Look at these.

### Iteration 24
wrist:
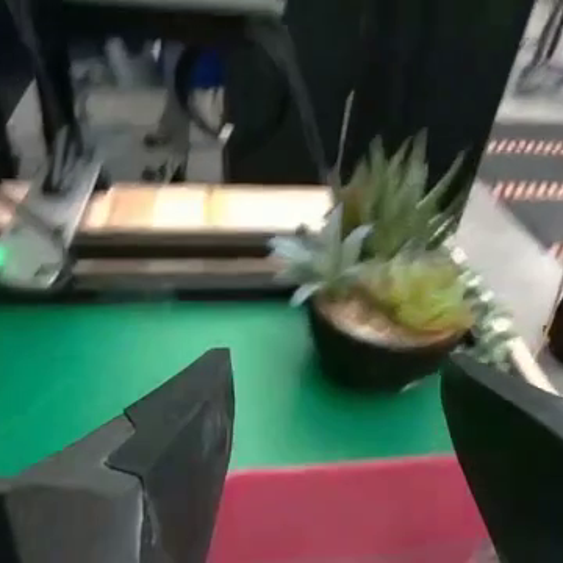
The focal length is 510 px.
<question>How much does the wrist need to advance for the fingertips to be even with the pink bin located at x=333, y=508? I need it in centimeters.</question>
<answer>5.8 cm along the approach axis.</answer>

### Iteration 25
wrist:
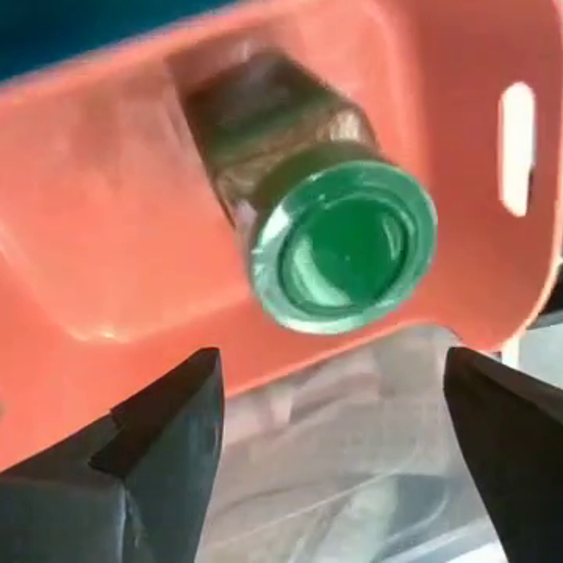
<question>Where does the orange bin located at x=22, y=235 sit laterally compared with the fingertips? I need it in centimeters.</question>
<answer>Should be 11.7 cm to the left.</answer>
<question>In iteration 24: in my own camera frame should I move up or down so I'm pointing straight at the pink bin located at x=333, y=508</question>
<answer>That's a move down.</answer>
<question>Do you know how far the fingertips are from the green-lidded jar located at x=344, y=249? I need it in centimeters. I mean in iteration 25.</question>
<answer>My estimate: 2.6 cm.</answer>
